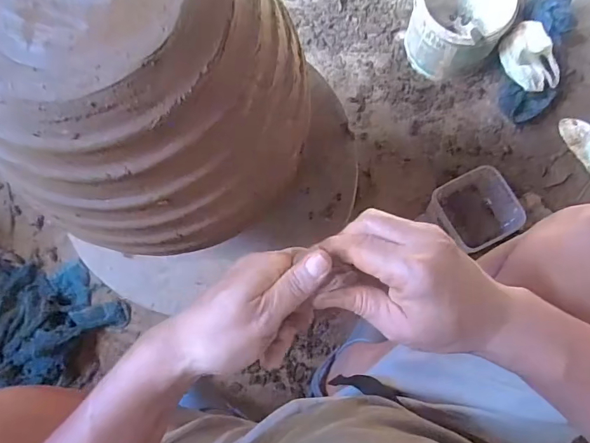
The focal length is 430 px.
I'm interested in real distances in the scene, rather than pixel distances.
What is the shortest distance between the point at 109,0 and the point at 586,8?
1.033 m

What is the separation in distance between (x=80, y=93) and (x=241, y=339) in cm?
17.5

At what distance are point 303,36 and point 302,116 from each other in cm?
61.2

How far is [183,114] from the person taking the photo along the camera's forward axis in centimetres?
28.7

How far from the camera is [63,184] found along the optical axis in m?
0.311

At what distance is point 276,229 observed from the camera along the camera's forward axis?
0.576m

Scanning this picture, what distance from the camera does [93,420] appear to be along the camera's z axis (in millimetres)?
273

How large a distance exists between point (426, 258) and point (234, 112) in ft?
0.541

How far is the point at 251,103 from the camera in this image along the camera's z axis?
31.5 cm

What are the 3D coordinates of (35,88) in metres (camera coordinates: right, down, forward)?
(-0.148, -0.075, 0.263)

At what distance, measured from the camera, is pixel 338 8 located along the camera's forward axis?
945mm

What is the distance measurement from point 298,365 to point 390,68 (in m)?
0.622

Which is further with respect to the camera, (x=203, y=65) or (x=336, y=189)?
(x=336, y=189)

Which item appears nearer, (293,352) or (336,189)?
(336,189)

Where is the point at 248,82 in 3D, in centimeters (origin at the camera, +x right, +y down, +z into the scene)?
(-3.1, -9.4, 30.8)

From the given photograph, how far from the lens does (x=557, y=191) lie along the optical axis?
0.820 m

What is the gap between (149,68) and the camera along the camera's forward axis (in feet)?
0.877

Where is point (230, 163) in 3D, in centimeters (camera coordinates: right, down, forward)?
(-4.8, -4.2, 32.9)

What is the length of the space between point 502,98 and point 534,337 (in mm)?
703

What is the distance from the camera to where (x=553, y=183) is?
827mm

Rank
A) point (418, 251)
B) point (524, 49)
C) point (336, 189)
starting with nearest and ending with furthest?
point (418, 251), point (336, 189), point (524, 49)

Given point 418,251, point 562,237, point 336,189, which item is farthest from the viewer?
point 336,189

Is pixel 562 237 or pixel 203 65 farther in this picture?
pixel 562 237
